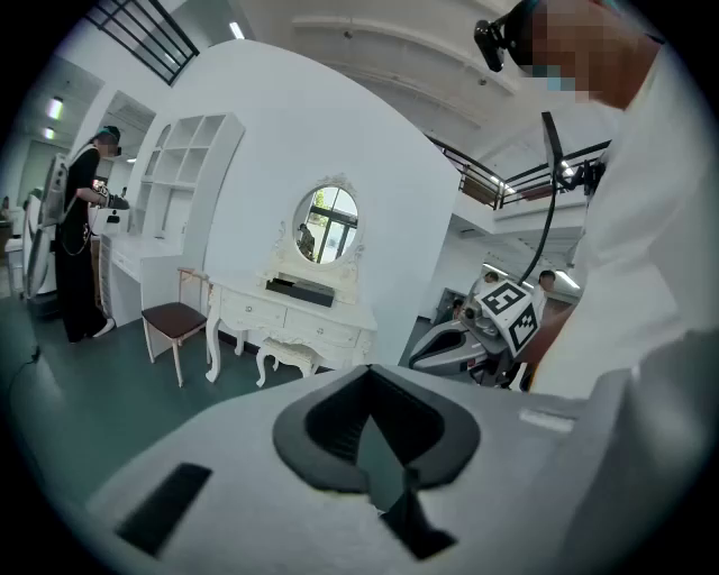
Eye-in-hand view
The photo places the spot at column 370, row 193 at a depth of 4 feet.
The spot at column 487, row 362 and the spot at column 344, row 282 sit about 4 feet from each other.
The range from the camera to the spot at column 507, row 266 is 12 feet.
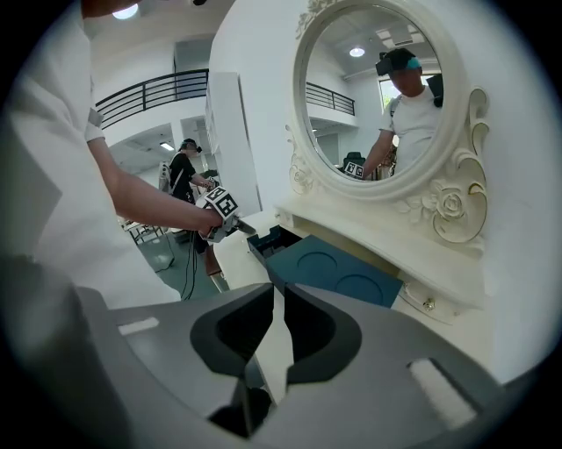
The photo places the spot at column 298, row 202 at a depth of 2 feet.
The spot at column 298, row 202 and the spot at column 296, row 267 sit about 1 foot from each other.
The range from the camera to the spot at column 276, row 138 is 2 feet.
